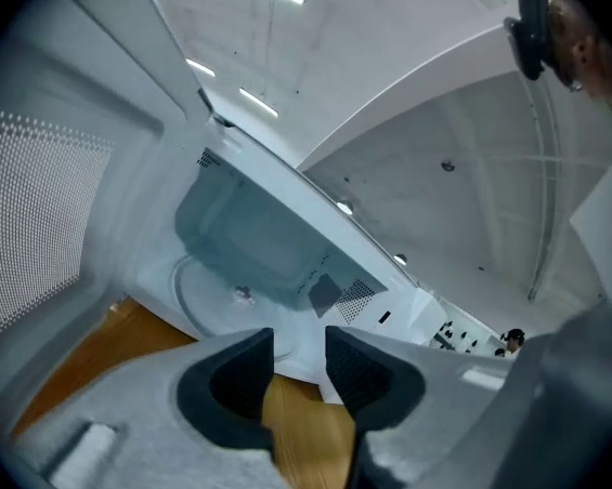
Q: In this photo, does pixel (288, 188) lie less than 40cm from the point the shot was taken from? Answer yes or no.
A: yes
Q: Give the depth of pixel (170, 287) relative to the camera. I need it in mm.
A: 173mm
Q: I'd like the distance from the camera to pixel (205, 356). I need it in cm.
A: 6.0cm
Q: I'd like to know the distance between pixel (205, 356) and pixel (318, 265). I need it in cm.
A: 38.0cm
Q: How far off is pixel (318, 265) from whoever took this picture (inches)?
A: 17.0in
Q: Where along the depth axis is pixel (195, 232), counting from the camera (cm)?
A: 30.4cm
